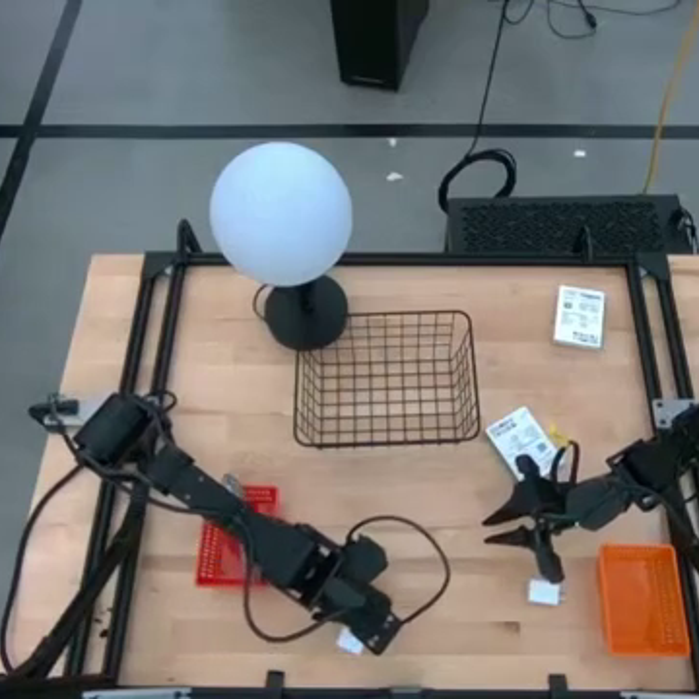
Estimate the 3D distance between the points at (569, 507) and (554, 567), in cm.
8.2
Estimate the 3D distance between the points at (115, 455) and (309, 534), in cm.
24.0
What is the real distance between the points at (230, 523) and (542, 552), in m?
0.40
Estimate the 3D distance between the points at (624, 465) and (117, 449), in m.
0.61
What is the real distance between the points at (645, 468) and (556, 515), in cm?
13.5
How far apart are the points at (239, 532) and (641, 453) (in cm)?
51.2
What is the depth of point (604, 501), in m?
0.75
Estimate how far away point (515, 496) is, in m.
0.87
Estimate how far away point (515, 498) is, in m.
0.87
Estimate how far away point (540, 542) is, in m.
0.84
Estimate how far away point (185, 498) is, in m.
0.67
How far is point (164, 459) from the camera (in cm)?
66.0
